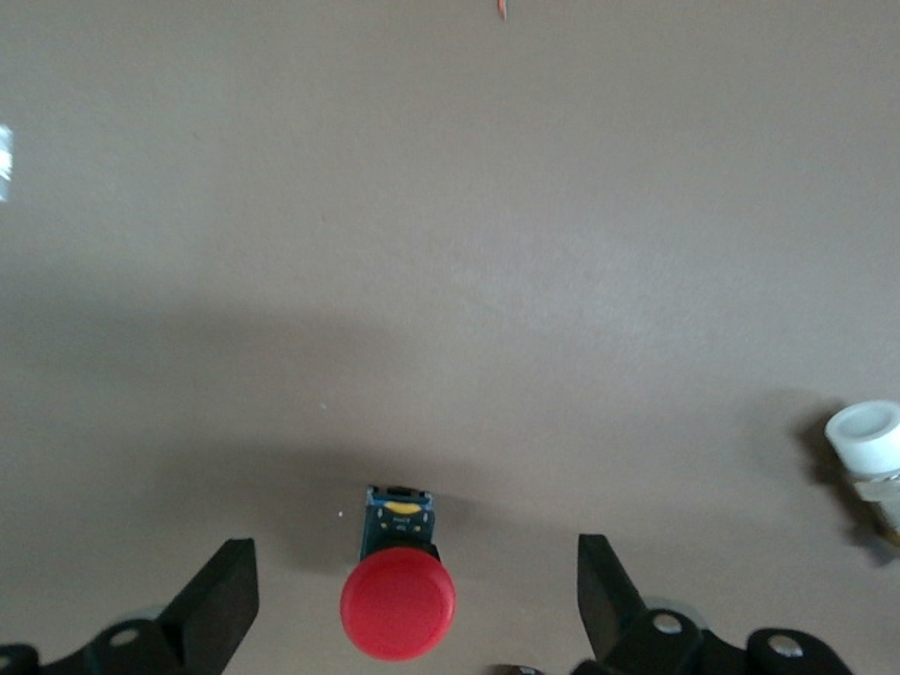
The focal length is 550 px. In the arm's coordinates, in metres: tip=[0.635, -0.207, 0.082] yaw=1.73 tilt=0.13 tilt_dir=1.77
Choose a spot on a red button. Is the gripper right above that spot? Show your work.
Red button: at (398, 602)
Going straight down, the gripper lands at: (407, 463)
Error right in the picture ≈ -0.007 m
Error up in the picture ≈ -0.022 m
Picture right, in the arm's axes = (cos(yaw), sin(yaw)) = (cos(1.73), sin(1.73)) = (-0.159, 0.987)
Picture up, in the arm's axes = (-sin(yaw), cos(yaw)) = (-0.987, -0.159)
Move = error right × picture right + error up × picture up = -0.007 × (-0.159, 0.987) + (-0.022) × (-0.987, -0.159) = (0.023, -0.003) m
Target = tip + move = (0.635, -0.207) + (0.023, -0.003) = (0.658, -0.210) m
Length of the move = √(0.023² + (-0.003)²) = 0.023 m
Lined up (within 0.02 m)? 0.023 ≥ 0.02, so no
